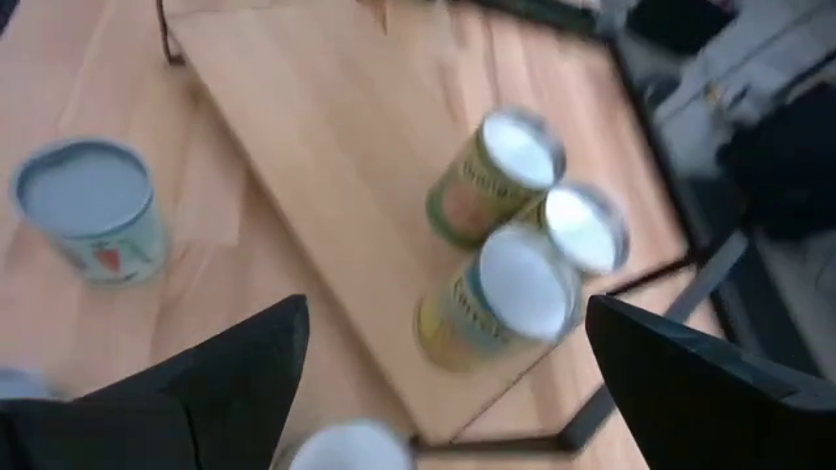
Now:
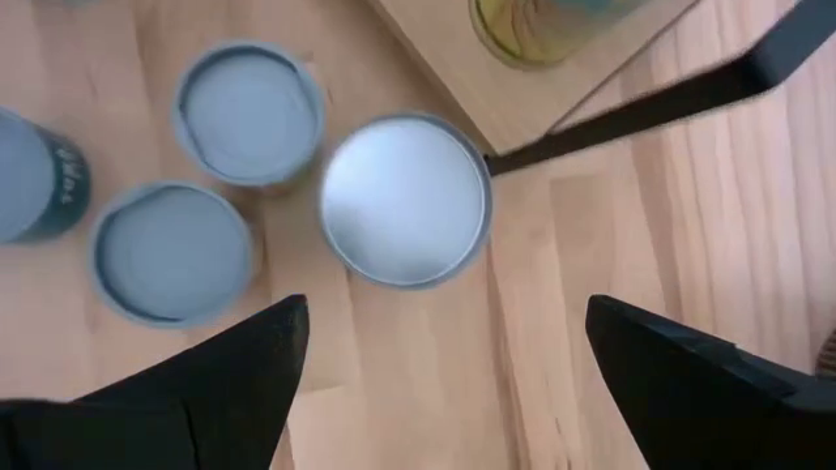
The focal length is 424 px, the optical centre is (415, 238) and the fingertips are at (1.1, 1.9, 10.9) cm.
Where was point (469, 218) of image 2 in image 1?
out of view
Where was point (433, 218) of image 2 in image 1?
out of view
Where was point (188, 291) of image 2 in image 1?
out of view
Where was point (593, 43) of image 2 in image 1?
[501, 355]
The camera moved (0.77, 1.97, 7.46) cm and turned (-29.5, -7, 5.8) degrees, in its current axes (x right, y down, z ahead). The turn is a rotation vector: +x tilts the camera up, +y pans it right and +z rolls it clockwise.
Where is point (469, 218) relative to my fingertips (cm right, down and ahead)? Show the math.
In image 1: out of view, so can't triangulate
Estimated depth ~ 15.6 cm
Right of the camera = (x - centre x) * depth / focal length = (469 - 415) * 15.6 / 424 = 2.0 cm
Down from the camera = (y - centre y) * depth / focal length = (218 - 238) * 15.6 / 424 = -0.7 cm
From the fingertips = (right, down, depth) - fingertips = (2.0, -0.7, 15.6) - (1.1, 1.9, 10.9) = (0.9, -2.6, 4.7) cm
Is that point where the fingertips would close? no
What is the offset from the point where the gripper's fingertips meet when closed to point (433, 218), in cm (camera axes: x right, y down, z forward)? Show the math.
In image 1: out of view, so can't triangulate
Estimated depth ~ 15.3 cm
Right of the camera = (x - centre x) * depth / focal length = (433 - 415) * 15.3 / 424 = 0.6 cm
Down from the camera = (y - centre y) * depth / focal length = (218 - 238) * 15.3 / 424 = -0.7 cm
From the fingertips = (right, down, depth) - fingertips = (0.6, -0.7, 15.3) - (1.1, 1.9, 10.9) = (-0.5, -2.6, 4.4) cm
Is that point where the fingertips would close? no
